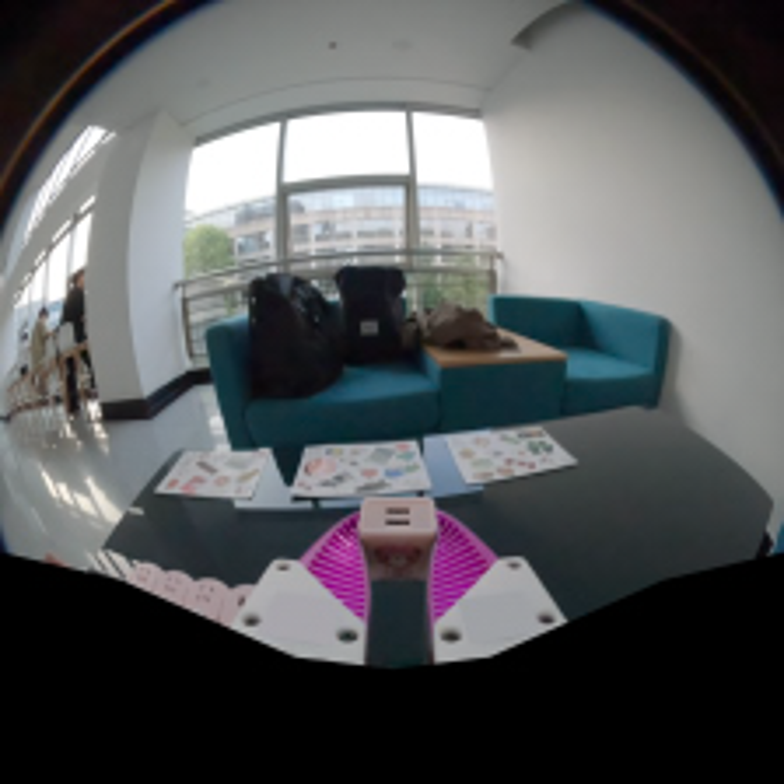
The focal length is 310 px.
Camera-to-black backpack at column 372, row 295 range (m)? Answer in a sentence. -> The black backpack at column 372, row 295 lies at roughly 1.241 m from the camera.
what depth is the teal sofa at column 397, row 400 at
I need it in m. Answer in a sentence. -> Along the camera's viewing axis, the teal sofa at column 397, row 400 is 0.893 m out.
